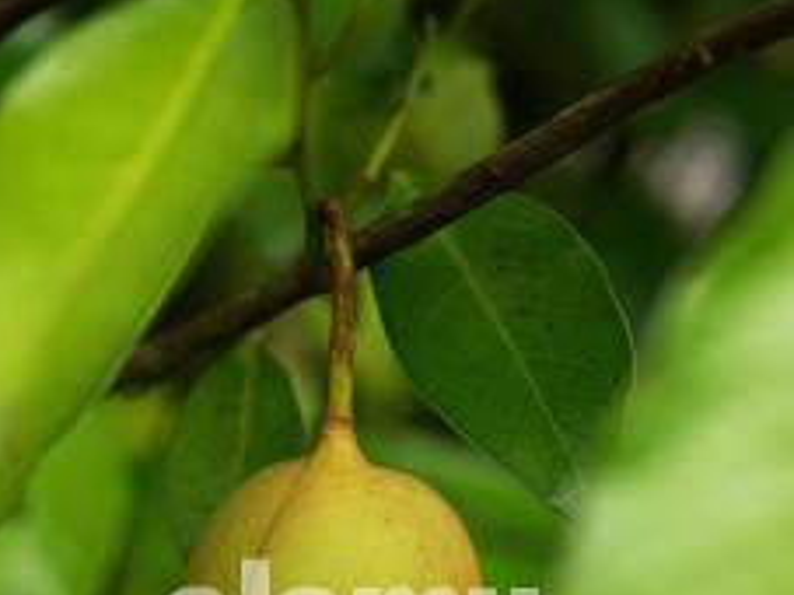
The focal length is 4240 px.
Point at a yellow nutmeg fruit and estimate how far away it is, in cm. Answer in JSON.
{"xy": [355, 589], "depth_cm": 63.8}
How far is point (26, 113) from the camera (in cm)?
58.6
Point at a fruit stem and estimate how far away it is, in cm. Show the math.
Location: (341, 313)
Edges: (337, 201), (344, 425)
Size in pixels = sqrt((344 - 337)**2 + (425 - 201)**2) = 224 px
Actual size ~ 3.6 cm
Depth = focal length * actual size / size in pixels = 4240 * 3.6 / 224 = 68.1 cm
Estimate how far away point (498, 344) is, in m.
0.70
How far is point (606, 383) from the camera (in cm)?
69.6
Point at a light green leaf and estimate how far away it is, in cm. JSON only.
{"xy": [36, 579], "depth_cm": 89.2}
